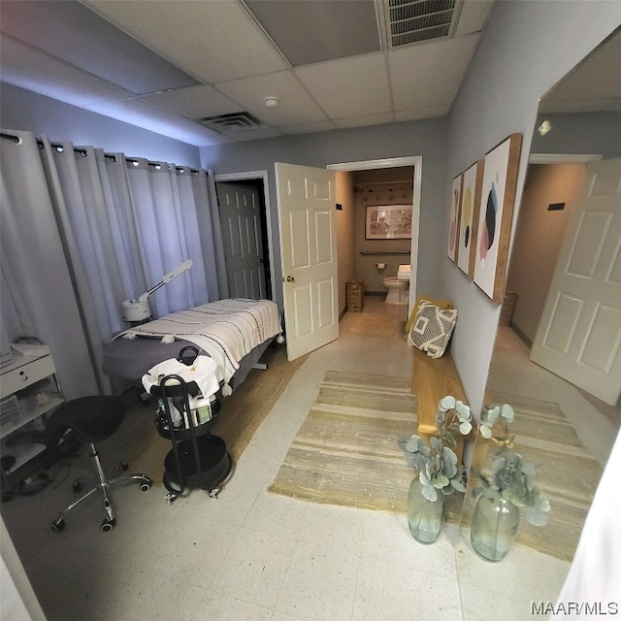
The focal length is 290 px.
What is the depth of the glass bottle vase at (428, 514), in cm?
134.3
